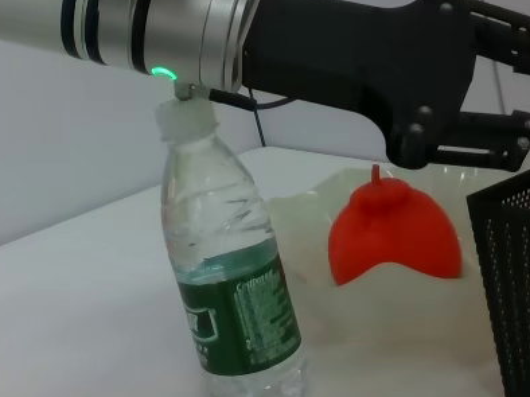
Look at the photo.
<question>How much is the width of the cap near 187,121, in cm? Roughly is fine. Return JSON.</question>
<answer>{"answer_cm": 2}</answer>
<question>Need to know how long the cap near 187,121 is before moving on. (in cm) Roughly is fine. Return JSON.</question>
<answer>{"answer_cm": 3}</answer>
